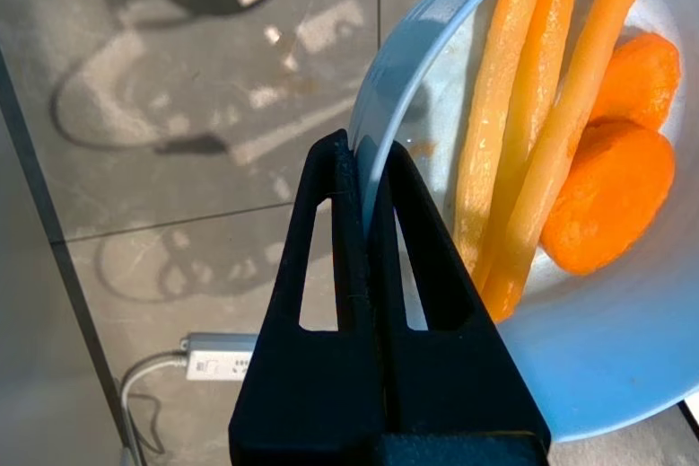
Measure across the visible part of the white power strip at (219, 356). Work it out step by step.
Real size: about 6.4 cm
Edge pixels: (219, 379), (220, 333)
Size in pixels = sqrt((220 - 219)^2 + (379 - 333)^2) = 46 px
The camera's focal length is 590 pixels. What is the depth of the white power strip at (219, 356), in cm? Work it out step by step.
Distance from the camera = focal length * real size / size in pixels = 590 * 6.4 / 46 = 82.1 cm
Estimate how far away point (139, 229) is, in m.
0.681
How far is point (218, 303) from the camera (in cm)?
76.0
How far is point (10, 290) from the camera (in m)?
0.439
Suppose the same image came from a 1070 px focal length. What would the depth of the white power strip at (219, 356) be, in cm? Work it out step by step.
Distance from the camera = focal length * real size / size in pixels = 1070 * 6.4 / 46 = 148.9 cm
